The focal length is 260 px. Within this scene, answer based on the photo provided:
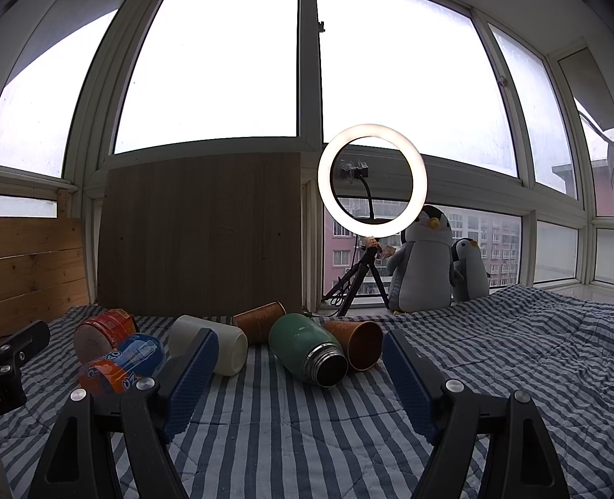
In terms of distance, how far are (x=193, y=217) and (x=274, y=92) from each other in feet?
1.399

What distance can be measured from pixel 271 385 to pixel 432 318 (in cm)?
40.7

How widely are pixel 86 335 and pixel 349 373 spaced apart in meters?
0.375

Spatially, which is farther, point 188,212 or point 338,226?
point 338,226

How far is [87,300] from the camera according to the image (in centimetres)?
55.7

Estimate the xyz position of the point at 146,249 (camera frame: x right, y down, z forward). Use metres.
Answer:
(-0.388, -0.004, 0.540)

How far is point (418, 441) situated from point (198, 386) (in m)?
0.218

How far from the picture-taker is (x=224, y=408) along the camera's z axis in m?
0.238

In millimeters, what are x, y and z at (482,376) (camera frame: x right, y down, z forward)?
(253, 175, 271)

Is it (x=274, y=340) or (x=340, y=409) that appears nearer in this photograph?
(x=340, y=409)

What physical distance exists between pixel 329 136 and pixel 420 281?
1.503 feet

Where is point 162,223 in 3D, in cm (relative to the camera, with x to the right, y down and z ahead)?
(-34.6, -6.7, 55.0)

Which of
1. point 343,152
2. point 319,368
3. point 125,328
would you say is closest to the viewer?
point 319,368

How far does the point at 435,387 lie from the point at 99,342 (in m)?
0.371

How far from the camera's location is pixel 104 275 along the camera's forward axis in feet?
1.712

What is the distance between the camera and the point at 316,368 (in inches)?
10.91

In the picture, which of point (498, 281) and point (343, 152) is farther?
point (498, 281)

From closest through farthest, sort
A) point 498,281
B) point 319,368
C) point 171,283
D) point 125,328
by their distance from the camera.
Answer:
point 319,368 → point 125,328 → point 171,283 → point 498,281

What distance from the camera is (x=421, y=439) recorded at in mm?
178

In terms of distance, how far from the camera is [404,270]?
639 millimetres

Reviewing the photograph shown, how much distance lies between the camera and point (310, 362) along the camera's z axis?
283mm

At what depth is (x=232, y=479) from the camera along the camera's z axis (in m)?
0.136

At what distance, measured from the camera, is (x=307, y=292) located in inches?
26.10
